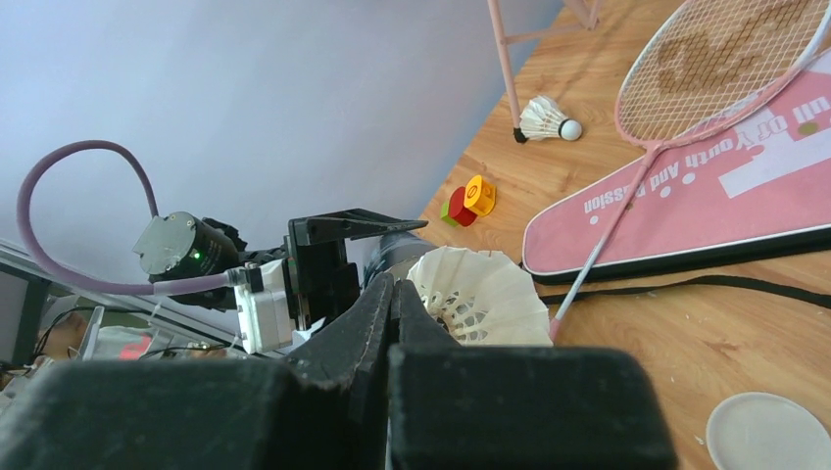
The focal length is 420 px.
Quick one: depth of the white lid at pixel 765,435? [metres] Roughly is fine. 0.27 metres
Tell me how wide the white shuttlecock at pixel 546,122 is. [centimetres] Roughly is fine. 7 centimetres
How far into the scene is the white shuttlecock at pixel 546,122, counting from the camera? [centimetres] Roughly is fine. 59 centimetres
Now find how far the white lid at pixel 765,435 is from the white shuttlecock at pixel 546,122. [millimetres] 430 millimetres
